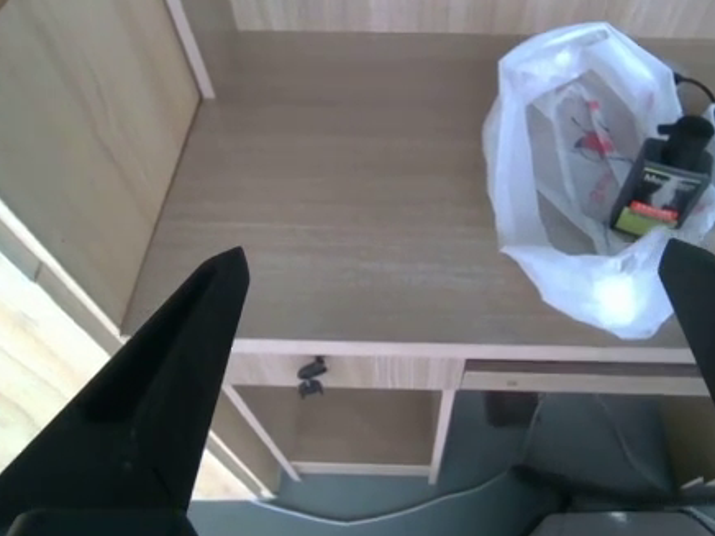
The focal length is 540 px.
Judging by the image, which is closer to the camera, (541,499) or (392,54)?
(392,54)

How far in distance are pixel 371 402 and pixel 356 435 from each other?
0.069m

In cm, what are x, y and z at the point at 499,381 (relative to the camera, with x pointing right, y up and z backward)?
(15.2, -12.1, -55.9)

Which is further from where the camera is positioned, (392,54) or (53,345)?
(392,54)

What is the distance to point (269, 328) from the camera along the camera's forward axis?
1.577 ft

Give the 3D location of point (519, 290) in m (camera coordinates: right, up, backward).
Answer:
(0.150, -0.021, -0.485)

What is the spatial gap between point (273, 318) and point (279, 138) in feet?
0.767

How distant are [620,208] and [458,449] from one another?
28.46 inches

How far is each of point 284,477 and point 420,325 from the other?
0.737 m

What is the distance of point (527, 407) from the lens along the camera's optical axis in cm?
110.9

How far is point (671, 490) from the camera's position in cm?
98.9

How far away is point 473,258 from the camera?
50.9 centimetres

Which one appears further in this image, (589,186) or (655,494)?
(655,494)

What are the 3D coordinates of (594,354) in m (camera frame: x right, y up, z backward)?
(0.209, -0.076, -0.454)

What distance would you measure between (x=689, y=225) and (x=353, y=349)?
12.96 inches

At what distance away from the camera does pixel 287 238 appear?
1.763 ft

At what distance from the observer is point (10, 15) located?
1.170 feet

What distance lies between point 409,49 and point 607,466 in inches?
34.26

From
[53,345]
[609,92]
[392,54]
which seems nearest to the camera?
[53,345]

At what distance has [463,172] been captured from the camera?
574 millimetres

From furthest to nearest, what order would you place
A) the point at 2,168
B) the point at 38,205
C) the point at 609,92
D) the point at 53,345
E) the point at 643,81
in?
the point at 609,92 → the point at 643,81 → the point at 53,345 → the point at 38,205 → the point at 2,168

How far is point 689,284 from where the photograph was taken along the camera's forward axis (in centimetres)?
11.2

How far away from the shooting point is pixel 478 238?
523mm
